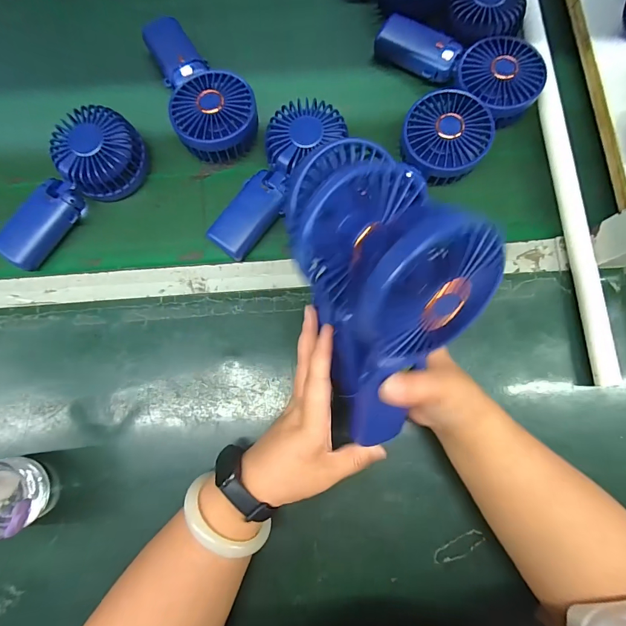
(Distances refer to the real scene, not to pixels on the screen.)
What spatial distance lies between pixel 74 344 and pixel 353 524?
0.321m

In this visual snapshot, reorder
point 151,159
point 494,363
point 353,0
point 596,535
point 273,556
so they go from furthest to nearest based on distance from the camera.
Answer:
point 353,0 > point 151,159 > point 494,363 > point 273,556 > point 596,535

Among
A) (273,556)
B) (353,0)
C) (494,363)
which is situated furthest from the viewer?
(353,0)

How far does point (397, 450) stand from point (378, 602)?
0.446ft

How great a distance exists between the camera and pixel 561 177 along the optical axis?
1.267ft

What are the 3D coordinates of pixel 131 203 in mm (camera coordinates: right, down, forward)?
(-199, -118, 398)

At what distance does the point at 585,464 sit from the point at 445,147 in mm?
337

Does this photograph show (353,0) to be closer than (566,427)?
No

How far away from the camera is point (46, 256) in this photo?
373 mm

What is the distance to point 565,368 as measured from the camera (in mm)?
364

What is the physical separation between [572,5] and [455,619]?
25.65 inches

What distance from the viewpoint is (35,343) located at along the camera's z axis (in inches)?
13.70

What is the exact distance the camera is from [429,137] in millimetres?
377

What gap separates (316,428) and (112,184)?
319mm

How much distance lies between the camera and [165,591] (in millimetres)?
254

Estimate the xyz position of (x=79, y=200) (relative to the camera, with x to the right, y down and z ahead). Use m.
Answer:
(-0.241, -0.114, 0.375)

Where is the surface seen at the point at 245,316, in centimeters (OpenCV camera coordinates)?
(-6.8, 0.4, 36.3)

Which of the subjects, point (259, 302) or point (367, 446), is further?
point (259, 302)

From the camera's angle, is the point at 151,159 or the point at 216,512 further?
the point at 151,159

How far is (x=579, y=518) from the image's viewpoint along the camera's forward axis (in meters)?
0.268

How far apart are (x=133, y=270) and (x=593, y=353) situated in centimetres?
46.3

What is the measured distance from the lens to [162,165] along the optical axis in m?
0.408

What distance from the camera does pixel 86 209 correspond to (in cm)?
38.9
